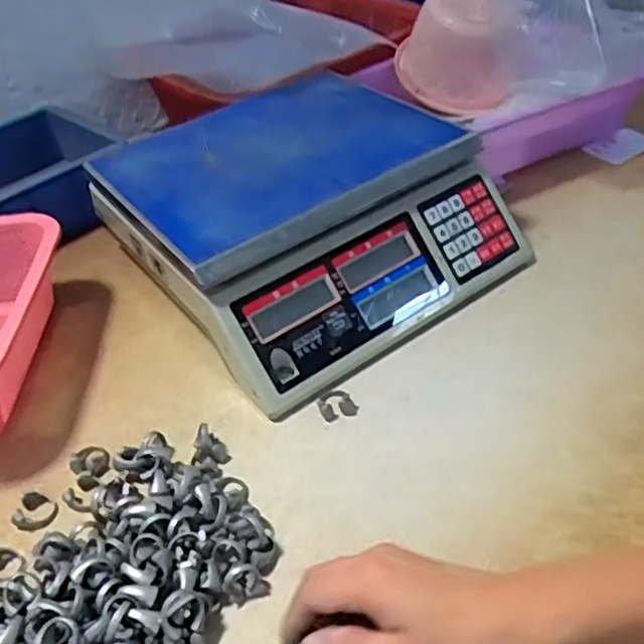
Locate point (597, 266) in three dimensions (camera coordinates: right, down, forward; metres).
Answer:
(0.242, -0.049, 0.579)

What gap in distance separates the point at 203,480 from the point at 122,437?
0.301 ft

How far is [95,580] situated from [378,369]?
0.241 metres

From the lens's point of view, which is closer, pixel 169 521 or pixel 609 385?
pixel 169 521

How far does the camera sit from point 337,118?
0.593 meters

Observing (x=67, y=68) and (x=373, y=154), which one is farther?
(x=67, y=68)

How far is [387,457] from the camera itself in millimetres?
447

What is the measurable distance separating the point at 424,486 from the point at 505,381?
110mm

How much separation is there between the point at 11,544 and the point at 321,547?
200mm

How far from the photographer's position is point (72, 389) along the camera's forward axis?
523mm

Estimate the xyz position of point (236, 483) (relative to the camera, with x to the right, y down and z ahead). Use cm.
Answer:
(-5.7, 10.9, 44.2)

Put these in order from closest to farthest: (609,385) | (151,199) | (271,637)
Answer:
(271,637), (609,385), (151,199)

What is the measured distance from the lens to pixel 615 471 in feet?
1.385

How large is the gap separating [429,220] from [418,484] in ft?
0.759

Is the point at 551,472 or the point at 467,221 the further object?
the point at 467,221

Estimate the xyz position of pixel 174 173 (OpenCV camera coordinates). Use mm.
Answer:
(-128, -129, 571)

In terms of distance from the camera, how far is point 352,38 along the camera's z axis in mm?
663

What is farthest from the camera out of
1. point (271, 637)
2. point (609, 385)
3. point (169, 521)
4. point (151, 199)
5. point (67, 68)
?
point (67, 68)

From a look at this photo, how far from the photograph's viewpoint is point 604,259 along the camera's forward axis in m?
0.581

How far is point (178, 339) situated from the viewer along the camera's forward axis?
0.553 meters

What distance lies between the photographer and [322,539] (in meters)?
0.401

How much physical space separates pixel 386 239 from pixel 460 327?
0.092 meters

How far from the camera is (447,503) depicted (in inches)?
16.41
